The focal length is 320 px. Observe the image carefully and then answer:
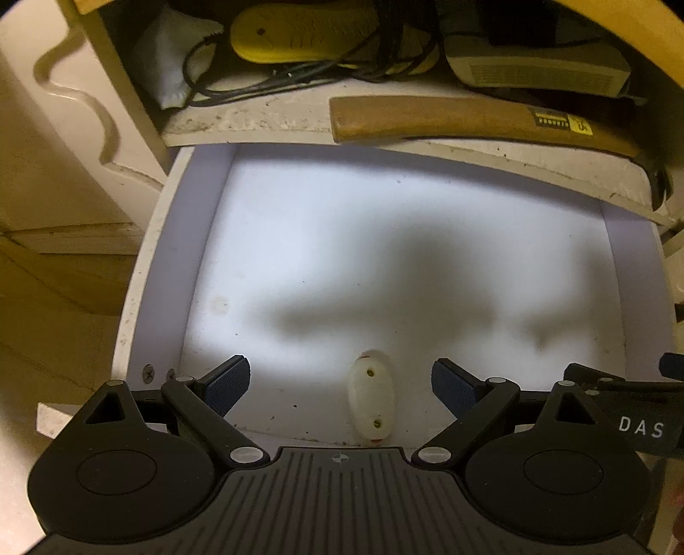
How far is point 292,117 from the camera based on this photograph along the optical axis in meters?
0.188

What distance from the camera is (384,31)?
16.0cm

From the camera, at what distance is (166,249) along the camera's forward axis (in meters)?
0.192

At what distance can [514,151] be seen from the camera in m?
0.181

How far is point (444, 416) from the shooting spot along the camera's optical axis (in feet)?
0.694

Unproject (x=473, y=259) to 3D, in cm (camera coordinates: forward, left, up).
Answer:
(25.2, -11.2, 2.4)

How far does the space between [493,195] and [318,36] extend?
211 mm

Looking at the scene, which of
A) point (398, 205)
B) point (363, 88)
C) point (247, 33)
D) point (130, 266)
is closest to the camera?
point (247, 33)

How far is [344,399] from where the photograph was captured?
0.217 m

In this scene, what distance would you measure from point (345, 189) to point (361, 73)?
106mm

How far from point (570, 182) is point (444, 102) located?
11.4 centimetres

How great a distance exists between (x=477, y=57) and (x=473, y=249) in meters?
0.159

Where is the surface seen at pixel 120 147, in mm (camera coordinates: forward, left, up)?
(171, 157, 101)

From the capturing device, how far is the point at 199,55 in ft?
0.548

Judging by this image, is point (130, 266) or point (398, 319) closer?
point (398, 319)

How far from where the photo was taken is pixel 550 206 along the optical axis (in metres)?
0.272

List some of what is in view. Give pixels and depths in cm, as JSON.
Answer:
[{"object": "white oval knob plate", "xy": [370, 399], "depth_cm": 19.6}, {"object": "grey box", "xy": [533, 68], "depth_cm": 16.1}, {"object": "white drawer", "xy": [167, 273], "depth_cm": 19.6}, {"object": "wooden-handled hammer", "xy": [469, 120], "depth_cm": 16.4}, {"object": "white pouch", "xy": [171, 59], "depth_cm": 15.8}]

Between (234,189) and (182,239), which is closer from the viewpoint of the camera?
(182,239)
